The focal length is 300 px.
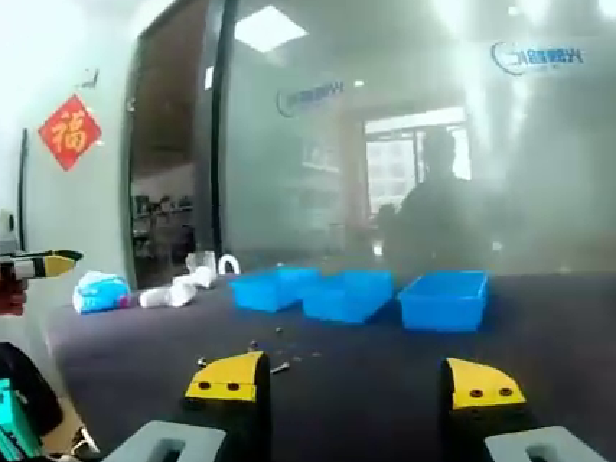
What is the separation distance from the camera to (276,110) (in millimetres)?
912

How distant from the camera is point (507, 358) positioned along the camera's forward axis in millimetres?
258

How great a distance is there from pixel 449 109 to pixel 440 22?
0.249 metres

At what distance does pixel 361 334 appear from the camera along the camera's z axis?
407 mm

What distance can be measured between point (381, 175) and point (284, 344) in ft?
1.632

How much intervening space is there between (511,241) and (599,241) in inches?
8.90

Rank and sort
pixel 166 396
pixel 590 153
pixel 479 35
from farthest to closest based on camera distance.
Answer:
pixel 479 35 → pixel 590 153 → pixel 166 396

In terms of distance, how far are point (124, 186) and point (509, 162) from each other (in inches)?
75.20

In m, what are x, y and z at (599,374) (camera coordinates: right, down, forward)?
(0.264, 0.146, 0.164)

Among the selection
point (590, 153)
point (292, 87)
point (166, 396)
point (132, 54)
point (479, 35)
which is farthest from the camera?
point (132, 54)

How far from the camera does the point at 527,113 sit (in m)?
0.513

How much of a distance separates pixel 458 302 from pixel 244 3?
129.7 centimetres

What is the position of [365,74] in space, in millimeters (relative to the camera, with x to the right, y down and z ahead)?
(142, -417, 728)

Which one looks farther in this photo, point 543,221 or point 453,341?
point 543,221

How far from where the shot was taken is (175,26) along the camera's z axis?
1363mm

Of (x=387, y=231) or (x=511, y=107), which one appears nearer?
(x=511, y=107)

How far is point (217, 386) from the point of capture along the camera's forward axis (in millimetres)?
88

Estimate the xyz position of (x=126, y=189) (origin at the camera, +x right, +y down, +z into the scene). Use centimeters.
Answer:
(-113.1, -23.0, 163.0)

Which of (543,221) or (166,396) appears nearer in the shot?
(166,396)

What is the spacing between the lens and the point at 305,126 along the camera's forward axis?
2.798 ft

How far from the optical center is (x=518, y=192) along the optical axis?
0.552m

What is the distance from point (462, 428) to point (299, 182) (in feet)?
2.785

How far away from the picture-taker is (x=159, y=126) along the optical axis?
4.763 feet
